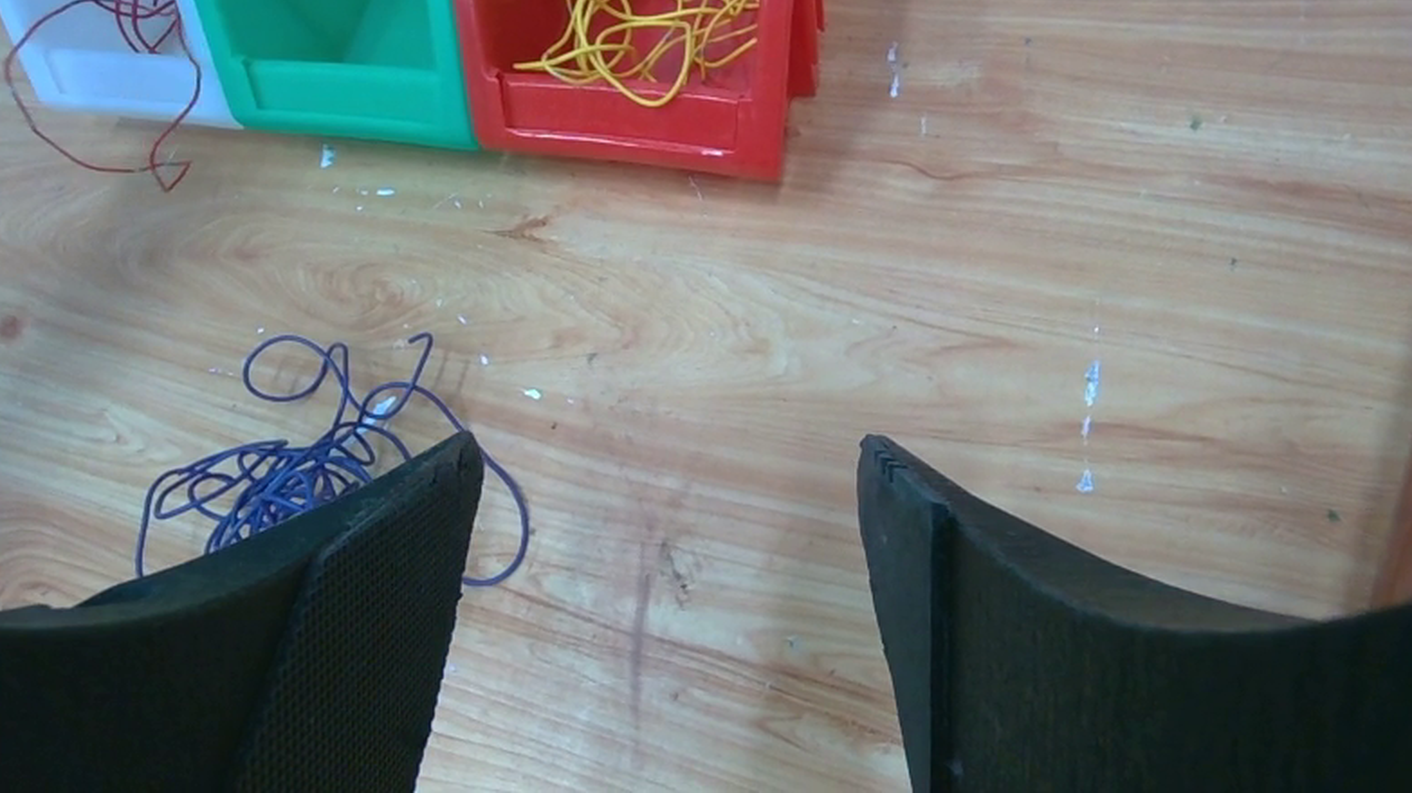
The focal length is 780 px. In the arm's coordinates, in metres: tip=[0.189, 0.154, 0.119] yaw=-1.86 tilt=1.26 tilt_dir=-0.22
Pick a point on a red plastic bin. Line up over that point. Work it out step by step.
Red plastic bin: at (711, 134)
Where the gripper would land: (759, 543)
Error right in the picture ≈ -0.007 m
Error up in the picture ≈ 0.132 m
Picture right, in the arm's axes = (cos(yaw), sin(yaw)) = (cos(-1.86), sin(-1.86)) = (-0.285, -0.958)
Picture up, in the arm's axes = (-sin(yaw), cos(yaw)) = (0.958, -0.285)
Move = error right * picture right + error up * picture up = -0.007 * (-0.285, -0.958) + 0.132 * (0.958, -0.285) = (0.128, -0.031) m
Goal = tip + move = (0.189, 0.154) + (0.128, -0.031) = (0.317, 0.123) m
Distance to move = sqrt(0.128^2 + (-0.031)^2) = 0.132 m
Lined up before moving (within 0.02 m)? 0.132 >= 0.02, so no
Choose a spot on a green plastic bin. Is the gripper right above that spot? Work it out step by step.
Green plastic bin: at (323, 4)
Where the gripper would land: (759, 543)
Error right in the picture ≈ -0.190 m
Error up in the picture ≈ 0.244 m
Picture right, in the arm's axes = (cos(yaw), sin(yaw)) = (cos(-1.86), sin(-1.86)) = (-0.285, -0.958)
Picture up, in the arm's axes = (-sin(yaw), cos(yaw)) = (0.958, -0.285)
Move = error right * picture right + error up * picture up = -0.190 * (-0.285, -0.958) + 0.244 * (0.958, -0.285) = (0.288, 0.112) m
Goal = tip + move = (0.189, 0.154) + (0.288, 0.112) = (0.477, 0.266) m
Distance to move = sqrt(0.288^2 + 0.112^2) = 0.309 m
Lined up (within 0.02 m)? 0.309 >= 0.02, so no
